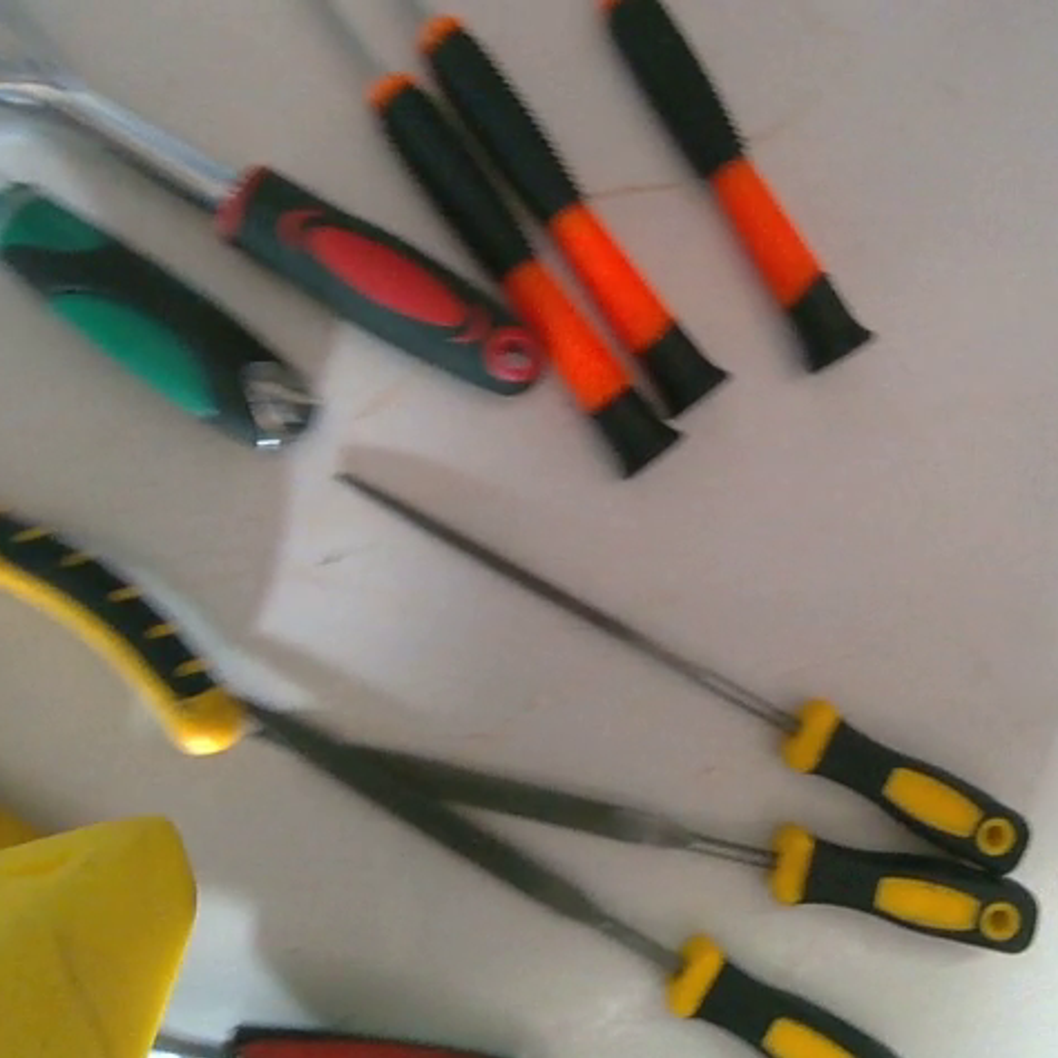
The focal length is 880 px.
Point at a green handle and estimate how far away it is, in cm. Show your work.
Pixel: (157, 324)
Edge pixels: (116, 361), (176, 277)
Size in the image = √((176 - 116)² + (361 - 277)²) = 103 px
Actual size ≈ 1.9 cm
Distance = focal length × actual size / size in the image = 880 × 1.9 / 103 = 16.2 cm
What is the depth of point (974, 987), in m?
0.209
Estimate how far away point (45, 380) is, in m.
0.174
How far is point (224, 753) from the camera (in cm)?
18.0
